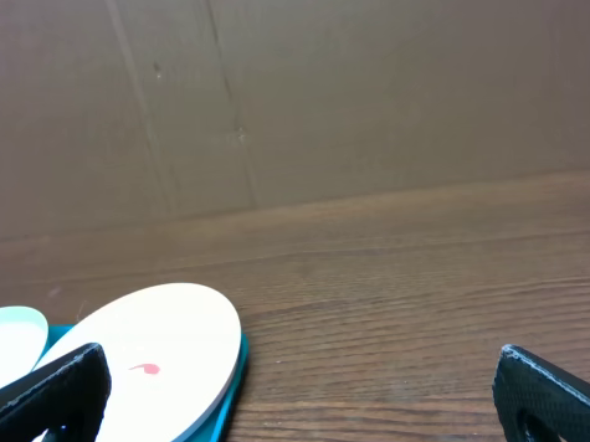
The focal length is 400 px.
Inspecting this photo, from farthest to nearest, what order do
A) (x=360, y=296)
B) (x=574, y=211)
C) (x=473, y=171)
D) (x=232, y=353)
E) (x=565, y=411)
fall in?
(x=473, y=171), (x=574, y=211), (x=360, y=296), (x=232, y=353), (x=565, y=411)

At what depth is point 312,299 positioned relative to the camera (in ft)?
1.366

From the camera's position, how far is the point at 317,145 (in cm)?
60.0

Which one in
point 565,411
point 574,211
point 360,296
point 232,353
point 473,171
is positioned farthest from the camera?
point 473,171

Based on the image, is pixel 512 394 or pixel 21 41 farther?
pixel 21 41

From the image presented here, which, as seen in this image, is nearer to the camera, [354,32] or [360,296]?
[360,296]

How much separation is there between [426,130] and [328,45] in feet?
0.597

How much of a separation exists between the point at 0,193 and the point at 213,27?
0.486 meters

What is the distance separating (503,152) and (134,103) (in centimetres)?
54.8

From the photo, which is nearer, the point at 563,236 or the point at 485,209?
the point at 563,236

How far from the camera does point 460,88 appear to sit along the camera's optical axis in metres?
0.541

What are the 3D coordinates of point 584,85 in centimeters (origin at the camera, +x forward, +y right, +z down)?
(52.0, 38.1, -17.9)

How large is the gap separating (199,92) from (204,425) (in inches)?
18.03

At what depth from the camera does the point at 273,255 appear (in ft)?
1.685

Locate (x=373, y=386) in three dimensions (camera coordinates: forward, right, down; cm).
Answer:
(30.5, 5.9, 12.6)

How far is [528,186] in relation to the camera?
55.1 centimetres

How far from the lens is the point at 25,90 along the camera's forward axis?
2.037 ft

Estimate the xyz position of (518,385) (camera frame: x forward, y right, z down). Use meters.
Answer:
(0.084, 0.047, 0.035)

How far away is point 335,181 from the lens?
62.0 centimetres

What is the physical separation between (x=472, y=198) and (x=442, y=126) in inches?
4.32

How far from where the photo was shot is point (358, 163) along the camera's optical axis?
0.603 metres

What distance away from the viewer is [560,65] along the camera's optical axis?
1.684 ft

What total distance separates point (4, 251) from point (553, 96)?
2.924ft
